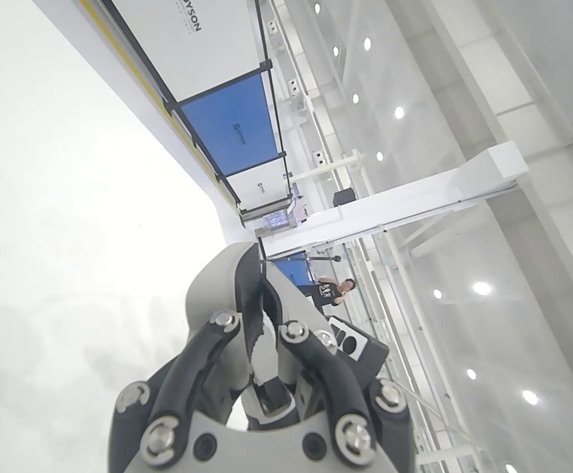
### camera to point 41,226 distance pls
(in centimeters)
The depth of point 41,226 is 19.3 centimeters.

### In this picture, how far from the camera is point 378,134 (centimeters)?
Looking through the camera, point 378,134 is about 393.2 centimeters away.

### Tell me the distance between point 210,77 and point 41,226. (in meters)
The real-world distance between point 210,77 and point 41,226 is approximately 1.736 meters.

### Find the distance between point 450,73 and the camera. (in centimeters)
The range from the camera to point 450,73 is 266.5 centimeters.

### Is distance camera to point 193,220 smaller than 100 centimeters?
Yes

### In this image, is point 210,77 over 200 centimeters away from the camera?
No

